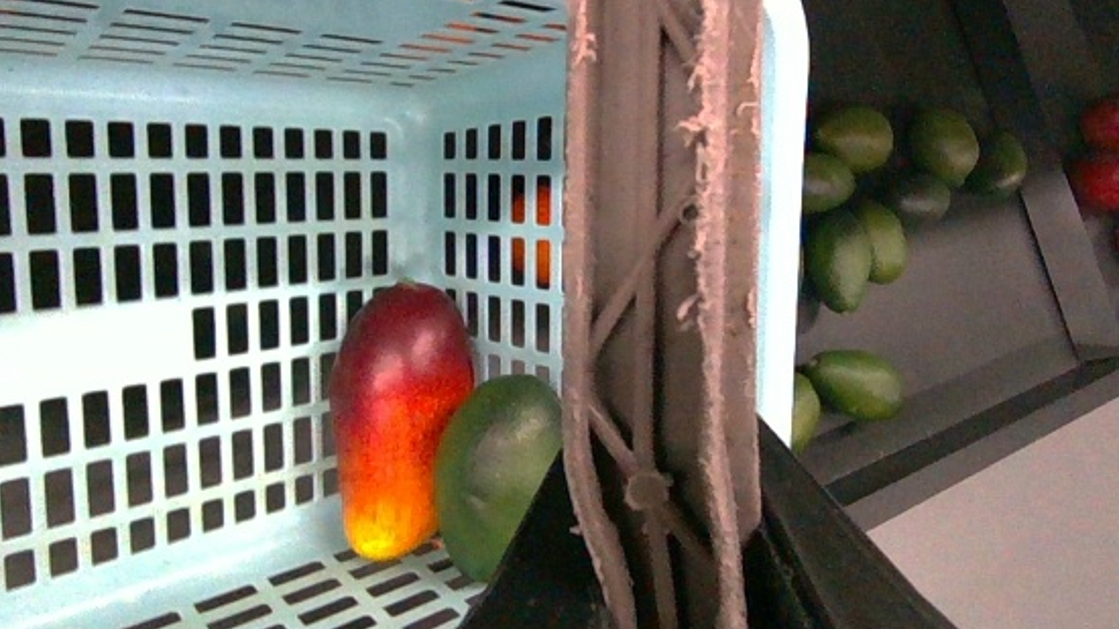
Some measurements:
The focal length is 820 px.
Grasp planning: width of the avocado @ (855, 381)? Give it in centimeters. 5.1
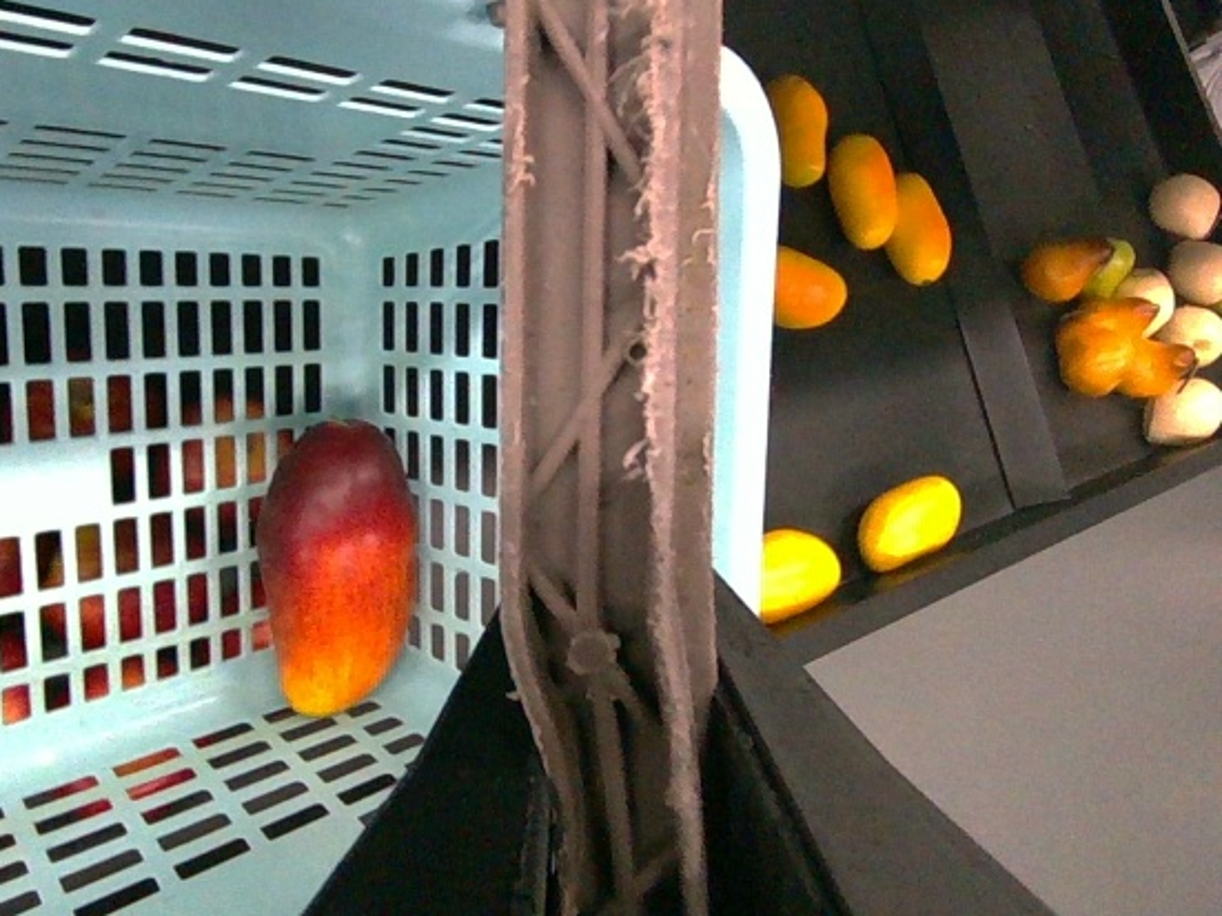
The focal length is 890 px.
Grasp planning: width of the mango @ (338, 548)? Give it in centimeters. 5.8
